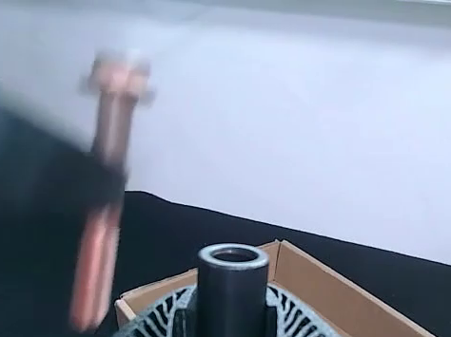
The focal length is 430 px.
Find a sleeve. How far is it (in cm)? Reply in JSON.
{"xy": [230, 319], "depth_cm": 11.8}
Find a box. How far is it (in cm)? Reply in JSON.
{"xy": [361, 319], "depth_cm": 33.5}
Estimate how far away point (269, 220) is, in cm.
51.8
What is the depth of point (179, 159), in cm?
52.9
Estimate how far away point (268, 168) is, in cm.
48.7
